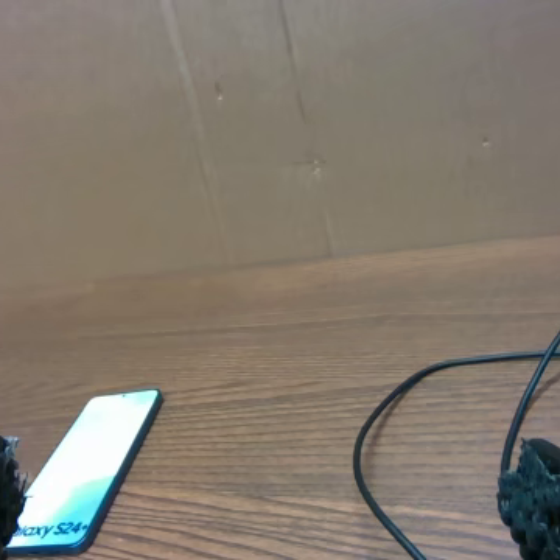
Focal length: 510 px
is the gripper right of the phone
Yes or no?
Answer: yes
how far is the phone off the gripper line vertically in the hand cam
Report lengths in cm. Tell me briefly.
Answer: Jog 22.5 cm down.
Along the approach axis only, how far from the fingertips to the phone, in cm? Tell me briefly.
Answer: 21.2 cm.
